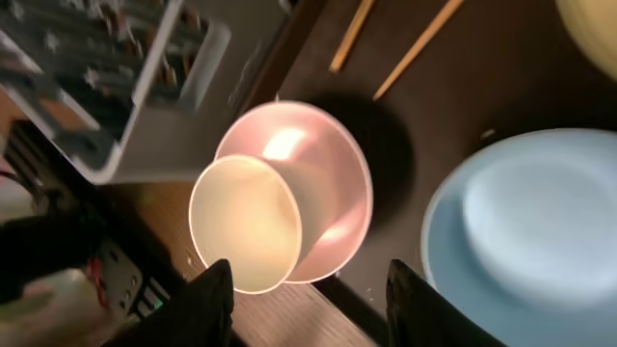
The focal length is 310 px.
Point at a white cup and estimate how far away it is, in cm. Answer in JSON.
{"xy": [245, 222], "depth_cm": 18.9}
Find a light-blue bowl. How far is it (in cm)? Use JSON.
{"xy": [530, 231], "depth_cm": 18.8}
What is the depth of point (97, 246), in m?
0.331
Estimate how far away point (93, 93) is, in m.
0.292
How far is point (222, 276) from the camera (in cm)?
8.3
